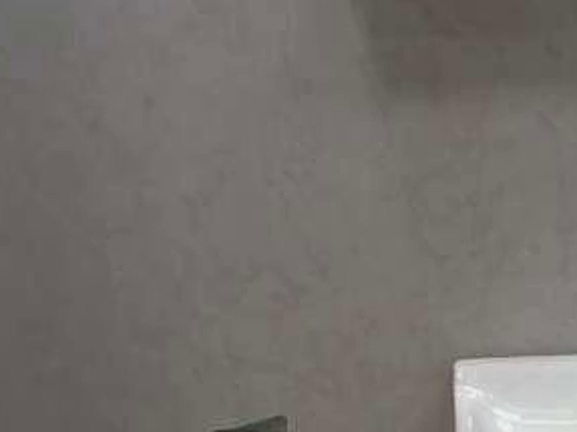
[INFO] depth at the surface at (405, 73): 663mm
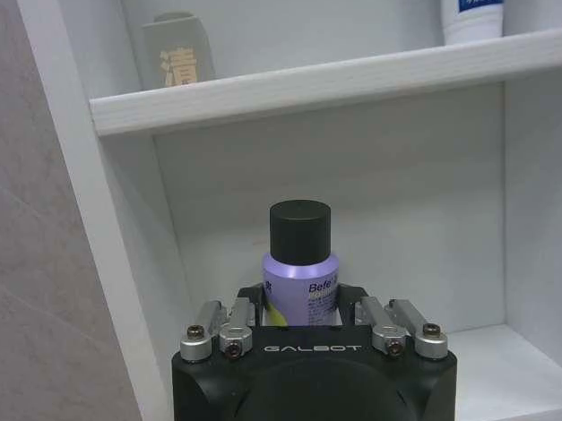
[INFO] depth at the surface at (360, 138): 241mm
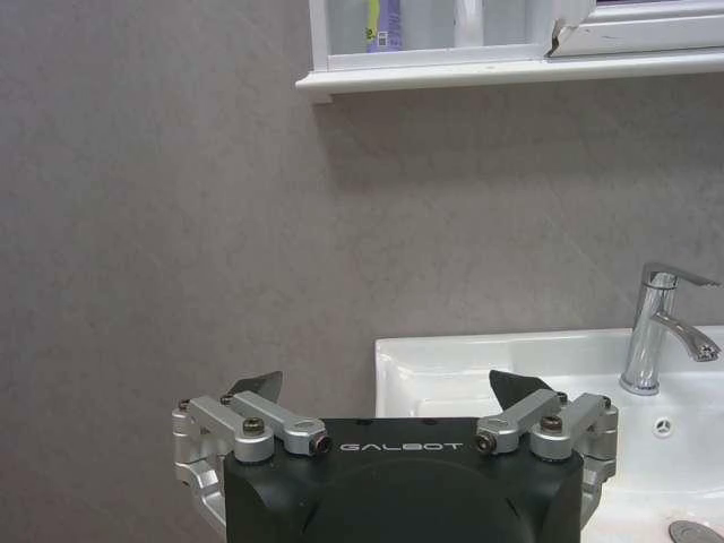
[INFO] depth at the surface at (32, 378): 771mm
